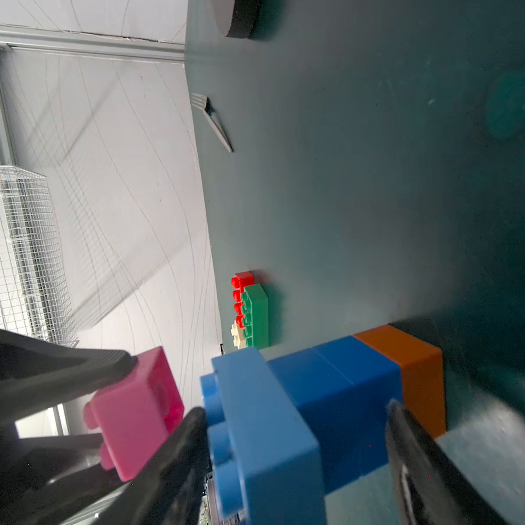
**Is the orange brick near (416, 356) located at the right of the gripper, in this picture?
Options: No | Yes**
Yes

**To get my fingers lined up with the pink brick near (136, 411), which way and how far do I move sideways?
Options: left 5.2 centimeters | right 5.2 centimeters**
left 5.2 centimeters

**The pink brick near (136, 411) — how far ahead of the fingertips along the approach axis? Give it in centimeters.**
0.6 centimeters.

**Teleop check — nudging the hand 0.7 centimeters forward, would it still be short of the orange brick near (416, 356)?
Options: No | Yes**
Yes

**I want to point straight at the orange brick near (416, 356). In my camera view, up or down?
Options: down | up**
up

